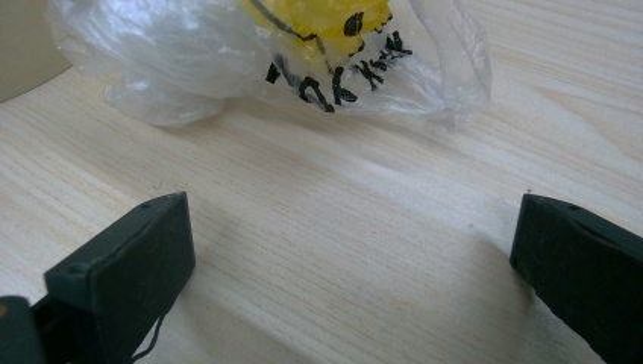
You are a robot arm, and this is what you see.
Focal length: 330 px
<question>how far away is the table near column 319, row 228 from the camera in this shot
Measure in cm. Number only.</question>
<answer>10.2</answer>
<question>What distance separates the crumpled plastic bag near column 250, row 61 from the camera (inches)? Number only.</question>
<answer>3.9</answer>
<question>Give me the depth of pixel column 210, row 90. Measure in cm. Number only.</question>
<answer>10.3</answer>
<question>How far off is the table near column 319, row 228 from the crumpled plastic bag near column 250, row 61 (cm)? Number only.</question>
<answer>5.4</answer>
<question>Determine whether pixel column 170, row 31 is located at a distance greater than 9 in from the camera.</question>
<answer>no</answer>
